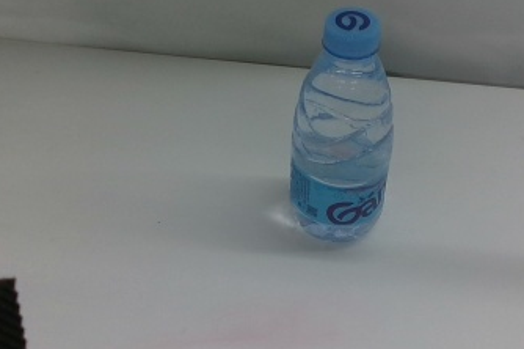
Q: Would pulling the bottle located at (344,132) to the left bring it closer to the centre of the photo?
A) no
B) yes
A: B
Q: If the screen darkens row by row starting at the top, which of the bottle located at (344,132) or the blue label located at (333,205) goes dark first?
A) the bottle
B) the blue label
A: A
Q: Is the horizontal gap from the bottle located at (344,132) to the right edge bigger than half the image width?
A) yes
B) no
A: B
